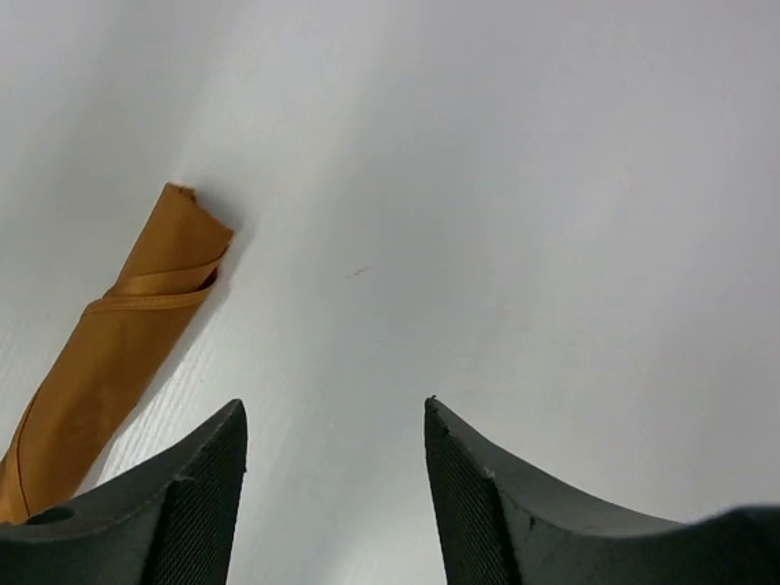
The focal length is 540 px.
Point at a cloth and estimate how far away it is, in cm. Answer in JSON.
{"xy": [126, 334], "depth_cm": 30.3}
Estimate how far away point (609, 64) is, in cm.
32.0
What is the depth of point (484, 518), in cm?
8.9
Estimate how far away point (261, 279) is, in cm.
33.0
